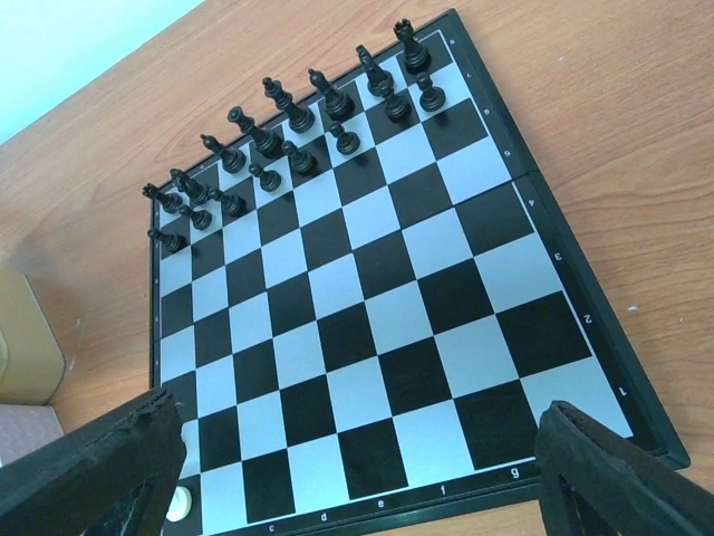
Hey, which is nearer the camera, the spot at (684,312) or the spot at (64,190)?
spot at (684,312)
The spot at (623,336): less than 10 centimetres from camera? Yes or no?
no
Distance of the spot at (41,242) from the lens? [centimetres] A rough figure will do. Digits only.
47
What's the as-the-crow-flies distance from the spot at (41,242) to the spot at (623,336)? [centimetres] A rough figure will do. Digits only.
54
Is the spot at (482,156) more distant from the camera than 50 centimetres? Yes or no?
no
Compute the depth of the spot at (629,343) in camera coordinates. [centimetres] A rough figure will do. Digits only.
18
